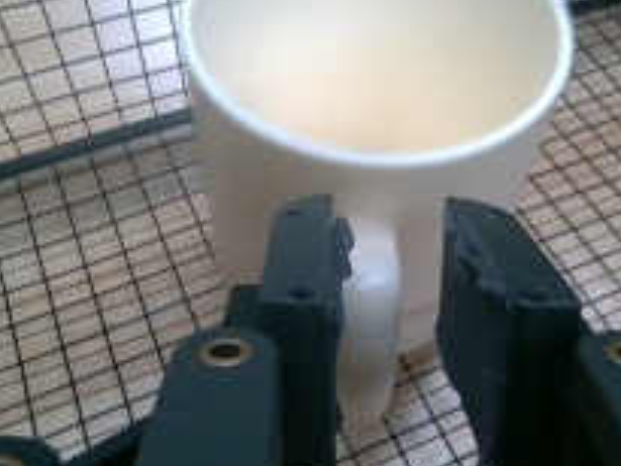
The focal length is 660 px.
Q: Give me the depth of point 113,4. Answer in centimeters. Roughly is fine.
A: Around 30 centimeters
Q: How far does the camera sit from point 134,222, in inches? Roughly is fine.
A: Around 9 inches
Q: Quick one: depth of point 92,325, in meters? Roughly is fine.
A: Around 0.21 meters
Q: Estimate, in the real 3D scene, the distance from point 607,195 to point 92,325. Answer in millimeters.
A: Around 187 millimeters
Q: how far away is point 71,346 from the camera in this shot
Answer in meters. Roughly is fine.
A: Around 0.20 meters
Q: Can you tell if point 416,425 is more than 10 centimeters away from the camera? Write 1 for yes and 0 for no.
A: 1
